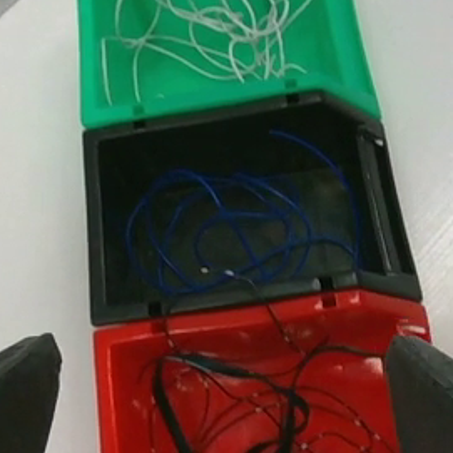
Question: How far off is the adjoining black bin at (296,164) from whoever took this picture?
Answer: 42.7 centimeters, roughly.

